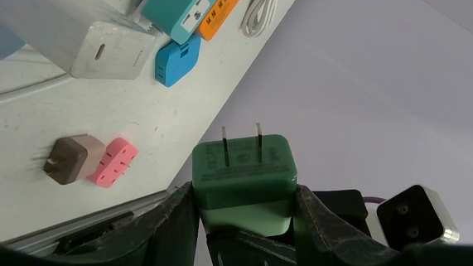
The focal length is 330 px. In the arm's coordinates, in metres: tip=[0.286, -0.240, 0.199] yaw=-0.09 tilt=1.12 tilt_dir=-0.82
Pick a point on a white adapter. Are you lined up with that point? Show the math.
White adapter: at (91, 40)
Where the gripper would land if lowered vertically: (247, 191)
Gap right in the picture ≈ 0.019 m (measured parallel to the ground, though from here the point appears left of the landing spot)
Gap up in the picture ≈ 0.014 m
Picture right, in the arm's axes = (cos(yaw), sin(yaw)) = (cos(-0.09), sin(-0.09)) = (0.996, -0.090)
Picture up, in the arm's axes = (-sin(yaw), cos(yaw)) = (0.090, 0.996)
Move = gap right × picture right + gap up × picture up = 0.019 × (0.996, -0.090) + 0.014 × (0.090, 0.996) = (0.020, 0.012) m
Target = tip + move = (0.286, -0.240) + (0.020, 0.012) = (0.306, -0.228) m
Distance to move = √(0.020² + 0.012²) = 0.023 m
Lined up (within 0.02 m)? 0.023 ≥ 0.02, so no
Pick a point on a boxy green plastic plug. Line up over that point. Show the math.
Boxy green plastic plug: at (243, 176)
Where the gripper would land if lowered vertically: (247, 191)
Gap right in the picture ≈ 0.006 m
Gap up in the picture ≈ 0.024 m
Picture right, in the arm's axes = (cos(yaw), sin(yaw)) = (cos(-0.09), sin(-0.09)) = (0.996, -0.090)
Picture up, in the arm's axes = (-sin(yaw), cos(yaw)) = (0.090, 0.996)
Move = gap right × picture right + gap up × picture up = 0.006 × (0.996, -0.090) + 0.024 × (0.090, 0.996) = (0.008, 0.023) m
Target = tip + move = (0.286, -0.240) + (0.008, 0.023) = (0.294, -0.217) m
Distance to move = √(0.008² + 0.023²) = 0.024 m
Already lined up (within 0.02 m)? 0.024 ≥ 0.02, so no
